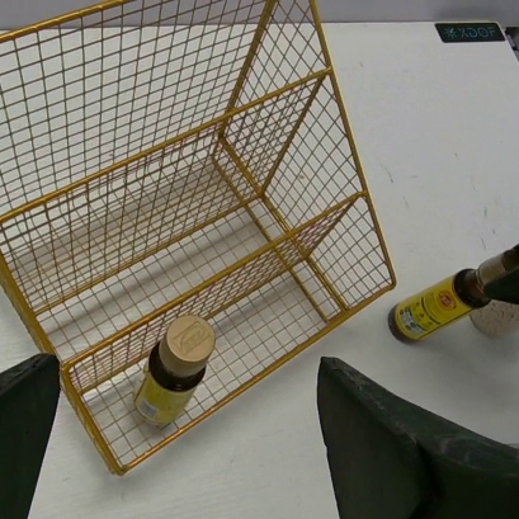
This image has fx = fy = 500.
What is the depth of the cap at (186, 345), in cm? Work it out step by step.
Actual size ≈ 3.6 cm
Edges: (172, 374), (201, 317)
Size in the image = sqrt((201 - 172)^2 + (374 - 317)^2) = 64 px
Depth = focal length * actual size / size in the image = 500 * 3.6 / 64 = 28.1 cm
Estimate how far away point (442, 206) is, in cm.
58.3
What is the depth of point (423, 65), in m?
0.65
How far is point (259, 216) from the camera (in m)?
0.52
